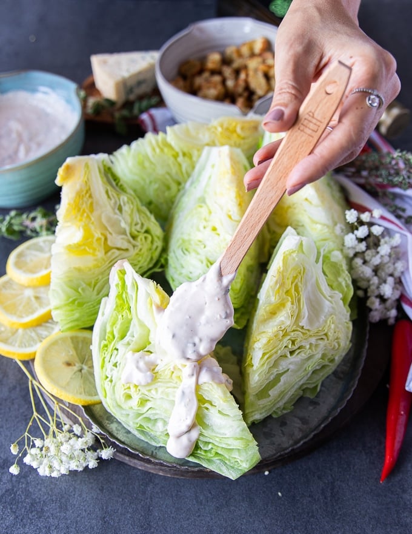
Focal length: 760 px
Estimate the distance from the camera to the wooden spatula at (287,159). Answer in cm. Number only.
45.3
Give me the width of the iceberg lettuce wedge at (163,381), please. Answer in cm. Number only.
7.4
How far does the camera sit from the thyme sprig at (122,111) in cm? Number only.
75.1
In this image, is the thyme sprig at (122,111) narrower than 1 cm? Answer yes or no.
No
